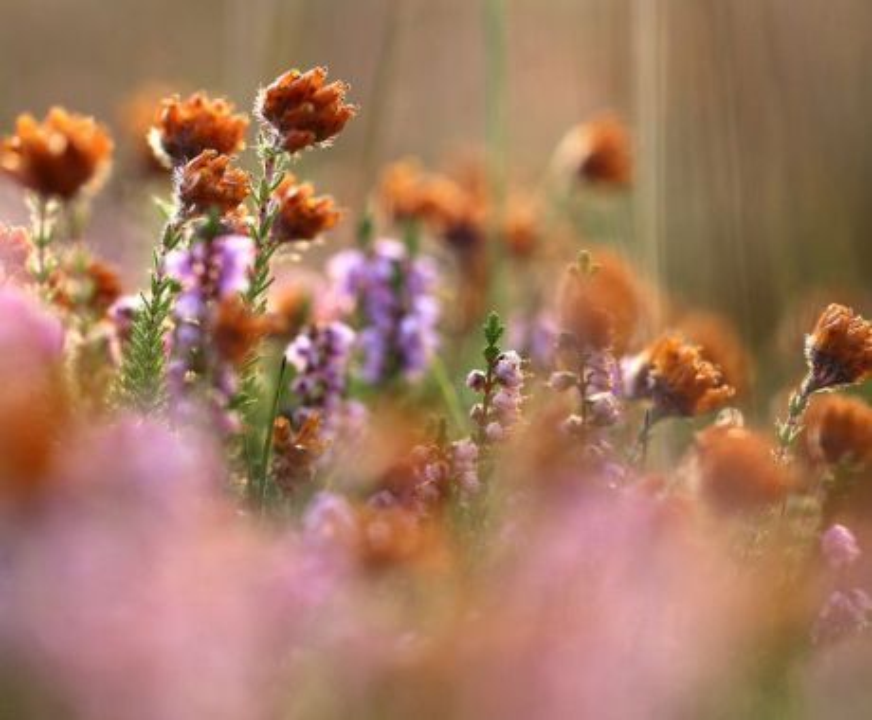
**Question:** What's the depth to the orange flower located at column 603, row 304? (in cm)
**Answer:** Around 32.5cm.

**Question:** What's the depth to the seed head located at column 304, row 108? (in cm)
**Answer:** Around 30.9cm.

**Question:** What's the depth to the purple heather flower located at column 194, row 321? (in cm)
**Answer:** Around 31.7cm.

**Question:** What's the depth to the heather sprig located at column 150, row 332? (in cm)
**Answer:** Around 30.1cm.

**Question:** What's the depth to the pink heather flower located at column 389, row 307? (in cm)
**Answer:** Around 43.1cm.

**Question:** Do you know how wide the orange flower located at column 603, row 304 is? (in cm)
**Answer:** About 1.4cm.

